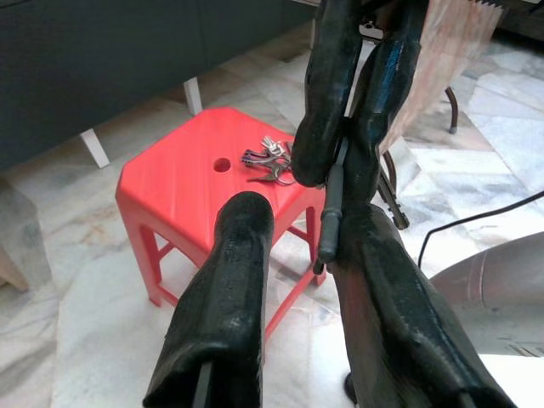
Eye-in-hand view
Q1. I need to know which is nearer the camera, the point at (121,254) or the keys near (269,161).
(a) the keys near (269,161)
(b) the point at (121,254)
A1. a

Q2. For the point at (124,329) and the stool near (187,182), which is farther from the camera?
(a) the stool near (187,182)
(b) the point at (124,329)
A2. b

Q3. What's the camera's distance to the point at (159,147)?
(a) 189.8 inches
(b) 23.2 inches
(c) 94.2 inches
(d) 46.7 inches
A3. b

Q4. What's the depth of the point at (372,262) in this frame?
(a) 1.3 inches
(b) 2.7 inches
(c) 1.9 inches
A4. b

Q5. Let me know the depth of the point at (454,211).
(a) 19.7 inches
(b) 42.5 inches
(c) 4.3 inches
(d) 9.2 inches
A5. b

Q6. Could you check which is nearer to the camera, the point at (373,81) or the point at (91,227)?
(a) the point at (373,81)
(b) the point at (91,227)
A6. a

